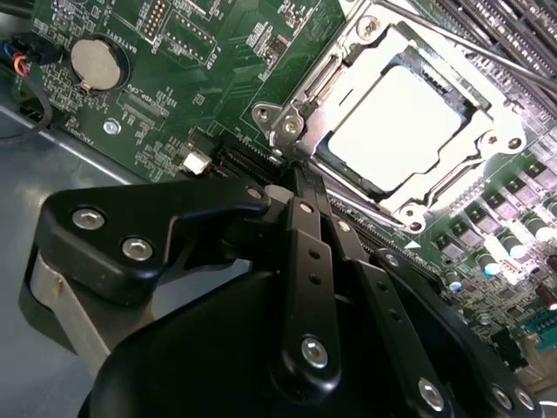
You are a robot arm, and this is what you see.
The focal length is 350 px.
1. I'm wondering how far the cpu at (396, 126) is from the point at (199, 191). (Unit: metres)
around 0.086 m
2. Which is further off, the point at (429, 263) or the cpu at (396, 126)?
the point at (429, 263)
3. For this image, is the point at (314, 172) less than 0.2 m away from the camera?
yes
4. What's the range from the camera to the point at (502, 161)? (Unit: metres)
around 0.154 m
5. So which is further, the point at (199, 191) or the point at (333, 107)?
the point at (333, 107)
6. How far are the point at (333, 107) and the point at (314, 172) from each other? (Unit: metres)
around 0.030 m
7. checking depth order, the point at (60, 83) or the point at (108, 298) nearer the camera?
the point at (108, 298)
